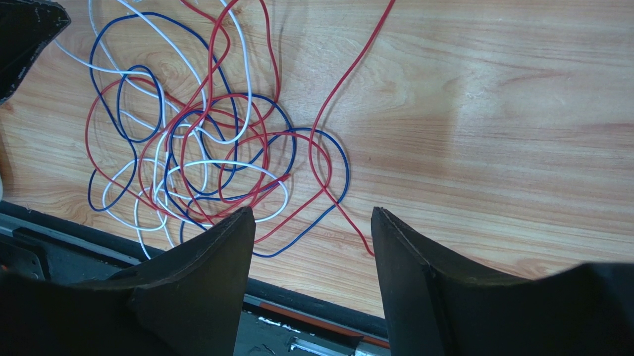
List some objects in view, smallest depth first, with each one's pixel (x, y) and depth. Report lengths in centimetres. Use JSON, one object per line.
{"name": "red wire", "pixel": [258, 193], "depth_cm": 24.0}
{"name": "white wire", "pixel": [160, 189], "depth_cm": 27.5}

